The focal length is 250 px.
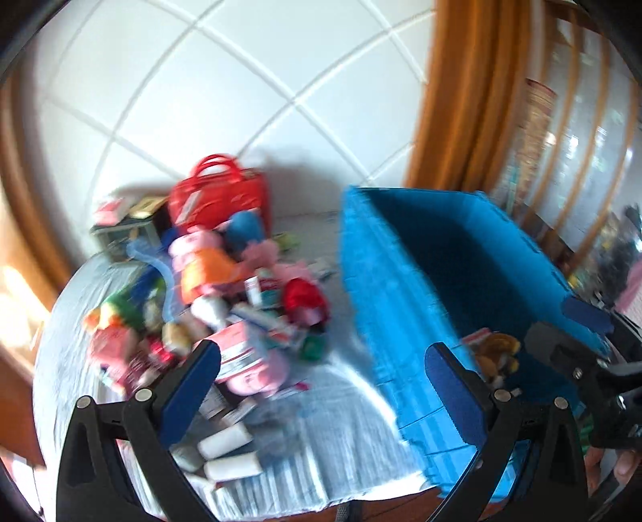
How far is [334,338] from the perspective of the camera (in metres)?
0.571

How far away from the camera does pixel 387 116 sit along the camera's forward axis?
0.732 meters

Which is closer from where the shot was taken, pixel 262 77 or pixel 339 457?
pixel 339 457

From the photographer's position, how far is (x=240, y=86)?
1.793 feet

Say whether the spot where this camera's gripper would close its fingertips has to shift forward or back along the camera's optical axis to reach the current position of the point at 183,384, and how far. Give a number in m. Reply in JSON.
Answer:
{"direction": "back", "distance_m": 0.058}

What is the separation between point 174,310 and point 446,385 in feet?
1.767

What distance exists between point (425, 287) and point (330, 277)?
0.433 meters

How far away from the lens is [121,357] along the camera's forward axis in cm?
37.7

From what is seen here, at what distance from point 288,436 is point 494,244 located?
662mm

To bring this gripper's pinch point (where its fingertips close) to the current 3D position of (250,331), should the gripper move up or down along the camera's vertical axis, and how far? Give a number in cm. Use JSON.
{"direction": "down", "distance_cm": 6.9}

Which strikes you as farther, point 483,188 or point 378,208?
point 483,188

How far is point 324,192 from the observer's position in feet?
2.947

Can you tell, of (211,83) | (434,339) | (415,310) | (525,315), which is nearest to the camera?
(434,339)

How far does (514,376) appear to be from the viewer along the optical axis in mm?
449

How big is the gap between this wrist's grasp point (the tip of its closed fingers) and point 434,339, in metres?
0.189

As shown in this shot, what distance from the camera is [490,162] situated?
816mm

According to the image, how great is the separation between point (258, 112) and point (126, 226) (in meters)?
0.533

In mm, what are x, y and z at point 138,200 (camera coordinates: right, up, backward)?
(-622, 242, -646)

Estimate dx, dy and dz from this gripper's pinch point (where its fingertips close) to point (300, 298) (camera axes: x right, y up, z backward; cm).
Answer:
(-4.4, -2.2, -40.2)

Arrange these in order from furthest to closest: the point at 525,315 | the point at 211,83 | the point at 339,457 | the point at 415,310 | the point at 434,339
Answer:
the point at 211,83 > the point at 525,315 > the point at 339,457 > the point at 415,310 > the point at 434,339

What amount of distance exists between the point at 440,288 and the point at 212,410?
2.272ft

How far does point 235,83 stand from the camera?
1.749ft

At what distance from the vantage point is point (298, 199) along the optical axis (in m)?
0.886

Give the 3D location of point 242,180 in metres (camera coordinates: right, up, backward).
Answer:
(-0.218, 0.254, -0.627)

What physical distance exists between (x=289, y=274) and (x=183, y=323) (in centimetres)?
28.4

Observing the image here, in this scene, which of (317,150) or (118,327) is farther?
(317,150)

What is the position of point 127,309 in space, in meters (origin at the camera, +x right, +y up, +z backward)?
(-0.483, -0.094, -0.472)
